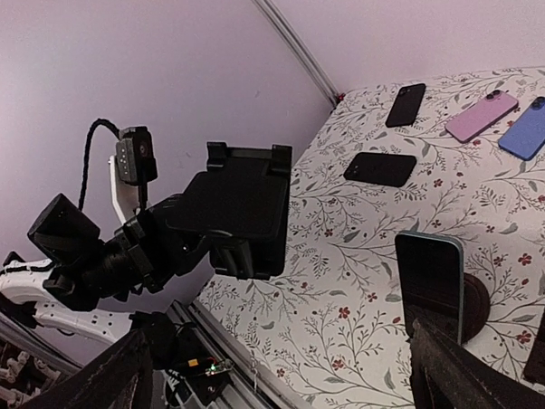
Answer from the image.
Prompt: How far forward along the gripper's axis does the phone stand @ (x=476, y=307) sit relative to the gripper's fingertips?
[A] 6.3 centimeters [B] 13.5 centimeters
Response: [B]

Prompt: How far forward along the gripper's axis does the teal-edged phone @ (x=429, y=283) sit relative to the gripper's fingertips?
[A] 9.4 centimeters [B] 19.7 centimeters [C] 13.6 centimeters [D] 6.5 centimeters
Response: [C]

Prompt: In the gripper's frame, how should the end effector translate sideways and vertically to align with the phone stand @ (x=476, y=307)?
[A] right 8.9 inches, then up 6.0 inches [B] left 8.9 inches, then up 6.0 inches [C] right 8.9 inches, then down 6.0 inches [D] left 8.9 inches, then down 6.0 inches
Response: [C]

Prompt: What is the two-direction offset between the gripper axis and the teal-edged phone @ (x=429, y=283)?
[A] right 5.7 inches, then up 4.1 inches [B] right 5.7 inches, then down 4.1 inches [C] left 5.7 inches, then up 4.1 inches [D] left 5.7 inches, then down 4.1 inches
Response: [B]

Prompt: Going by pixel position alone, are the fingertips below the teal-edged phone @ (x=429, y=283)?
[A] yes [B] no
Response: [A]

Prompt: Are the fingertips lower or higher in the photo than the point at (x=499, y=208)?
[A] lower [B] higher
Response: [A]

